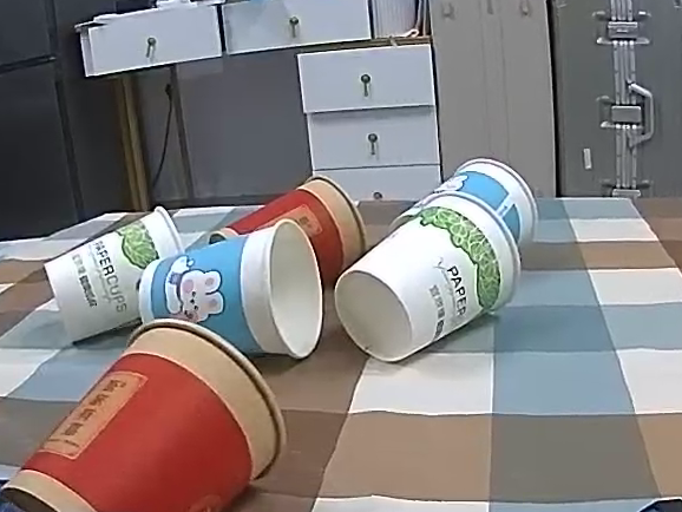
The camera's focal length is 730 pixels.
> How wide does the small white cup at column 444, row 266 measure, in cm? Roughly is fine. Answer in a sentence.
The small white cup at column 444, row 266 measures 6cm across.
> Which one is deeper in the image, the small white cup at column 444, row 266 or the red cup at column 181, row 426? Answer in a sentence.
For the red cup at column 181, row 426 versus the small white cup at column 444, row 266, the deeper object is the small white cup.
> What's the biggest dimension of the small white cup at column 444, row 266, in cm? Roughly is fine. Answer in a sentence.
The estimated length of the small white cup at column 444, row 266 is 10cm.
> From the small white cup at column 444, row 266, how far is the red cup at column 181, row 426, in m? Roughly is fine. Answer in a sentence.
Between the small white cup at column 444, row 266 and the red cup at column 181, row 426, the distance is 0.18m.
